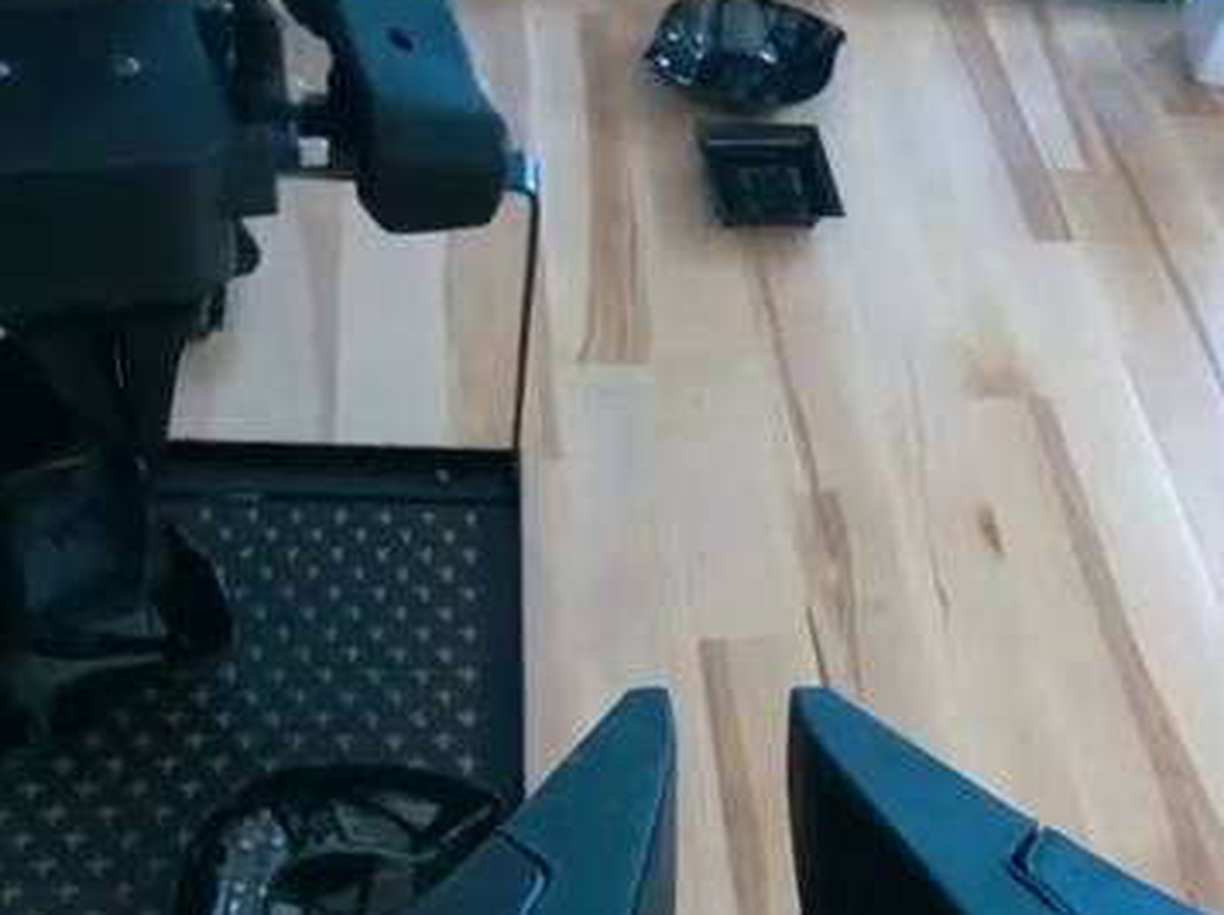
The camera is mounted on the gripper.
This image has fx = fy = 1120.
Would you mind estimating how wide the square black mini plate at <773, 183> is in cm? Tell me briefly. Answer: About 6 cm across.
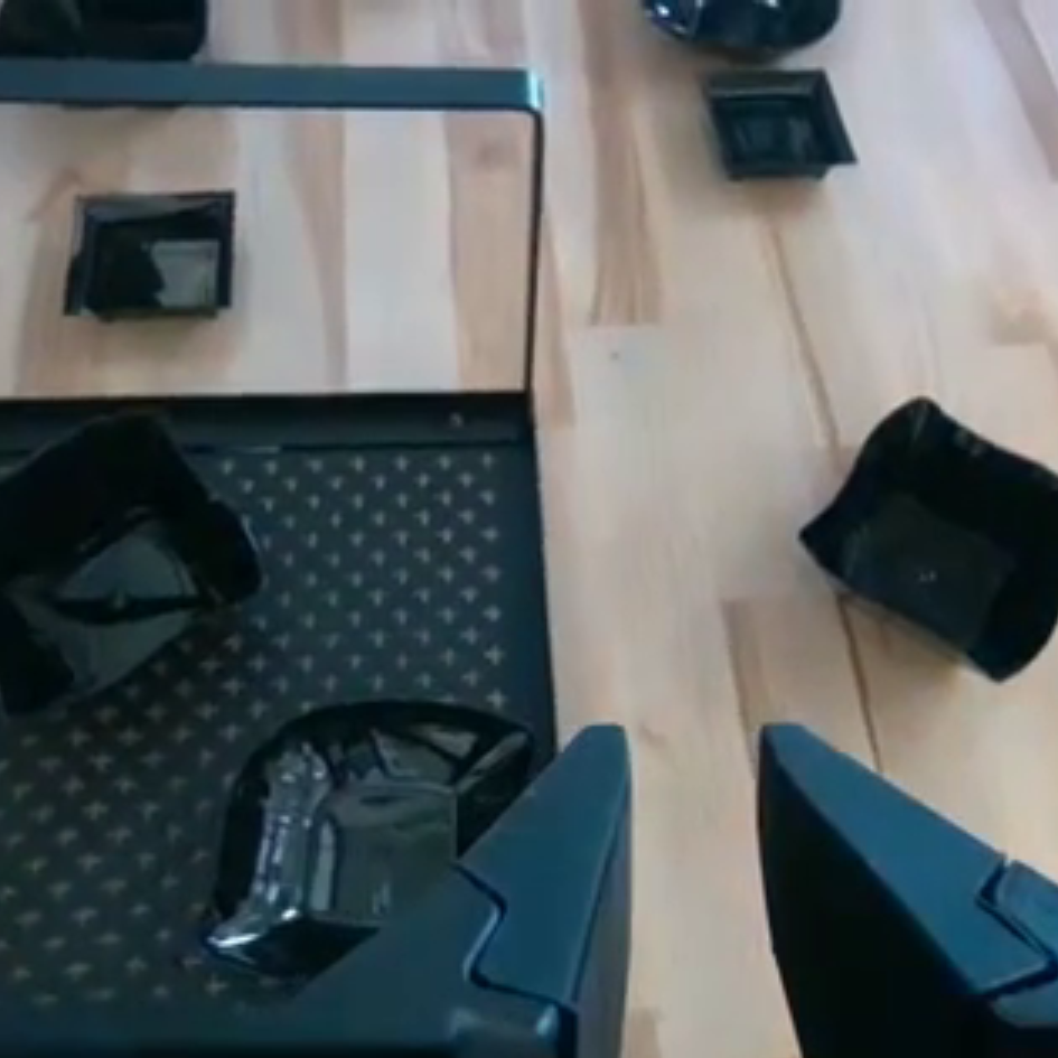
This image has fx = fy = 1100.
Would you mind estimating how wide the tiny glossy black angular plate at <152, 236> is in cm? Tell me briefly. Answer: About 6 cm across.
